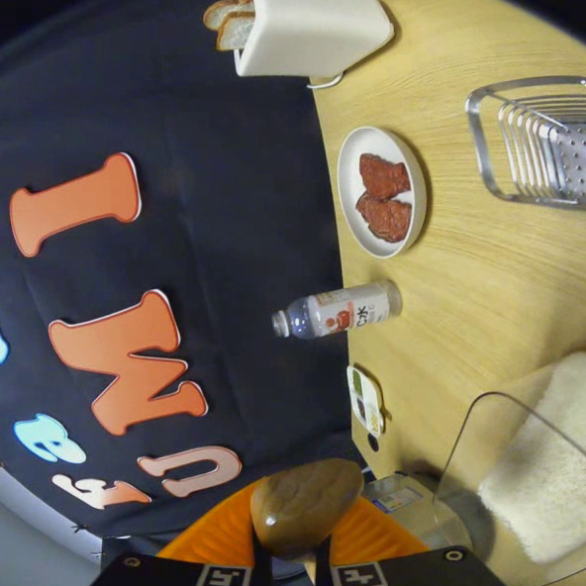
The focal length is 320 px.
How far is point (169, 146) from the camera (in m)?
0.461
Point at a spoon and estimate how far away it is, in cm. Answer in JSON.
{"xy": [306, 505], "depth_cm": 8.8}
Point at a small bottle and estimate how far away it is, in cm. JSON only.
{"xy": [339, 311], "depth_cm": 41.9}
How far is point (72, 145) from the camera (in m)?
0.393
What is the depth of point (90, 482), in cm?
75.9
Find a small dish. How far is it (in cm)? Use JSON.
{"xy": [365, 400], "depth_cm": 68.4}
